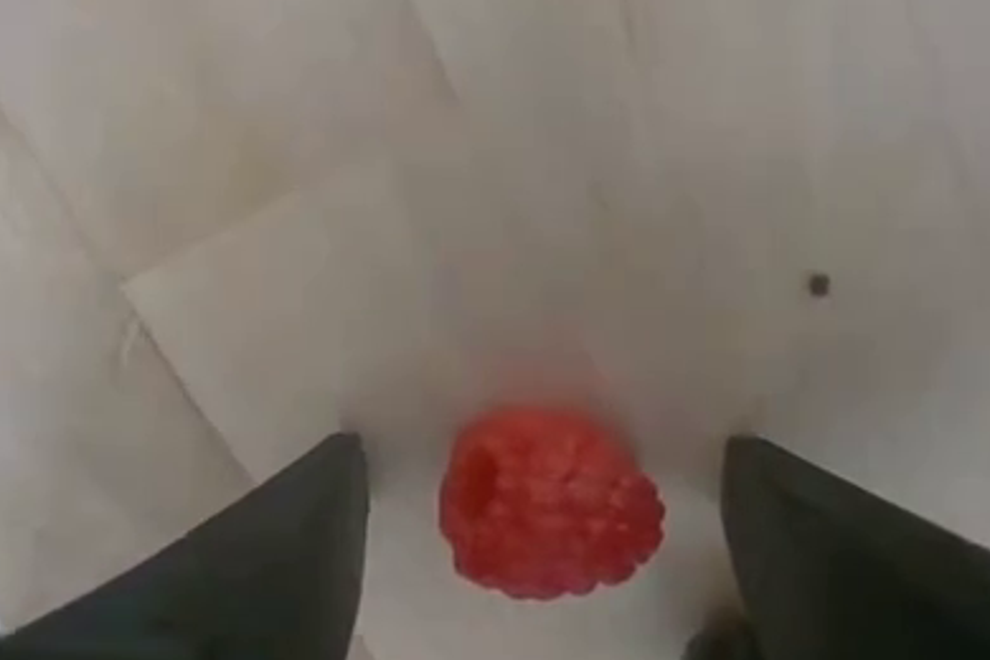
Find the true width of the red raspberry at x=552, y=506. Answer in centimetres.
~2.2 centimetres
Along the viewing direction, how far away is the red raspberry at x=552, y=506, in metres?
~0.078 metres
